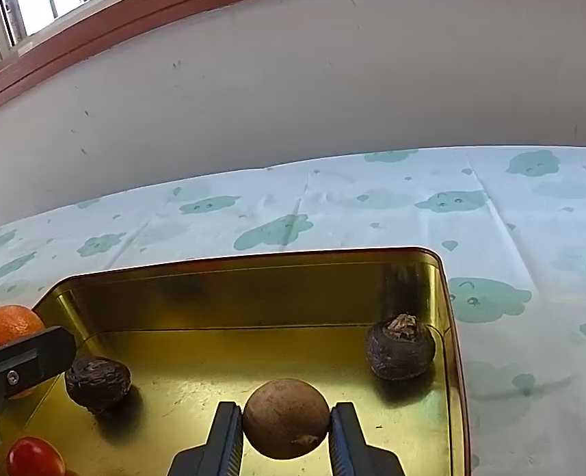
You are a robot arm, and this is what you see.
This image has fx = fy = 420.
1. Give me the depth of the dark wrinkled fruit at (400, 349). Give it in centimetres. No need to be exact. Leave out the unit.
18
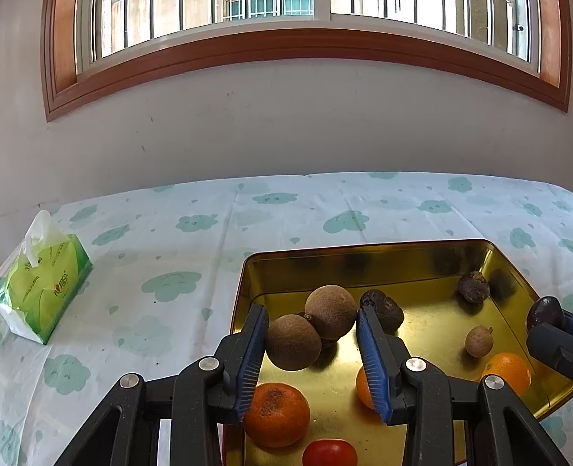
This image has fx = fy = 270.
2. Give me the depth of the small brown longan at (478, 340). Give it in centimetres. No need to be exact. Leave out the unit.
16
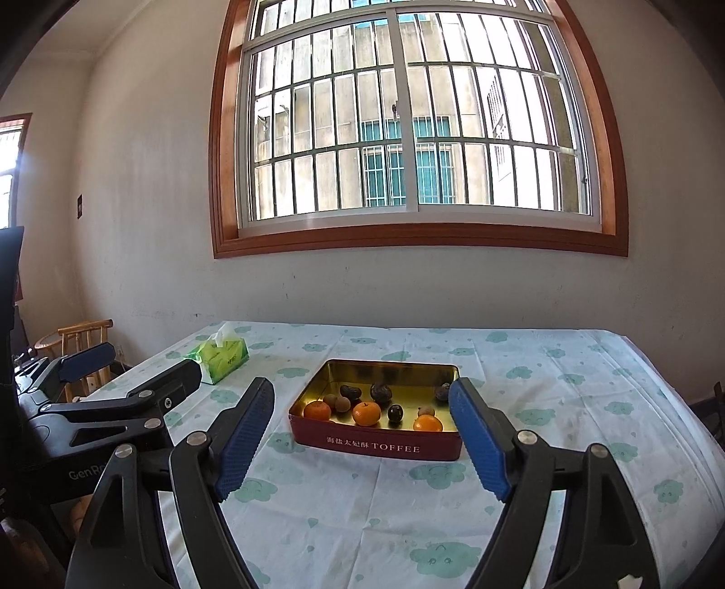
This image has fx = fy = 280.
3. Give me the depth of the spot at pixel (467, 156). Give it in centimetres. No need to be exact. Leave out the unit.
89
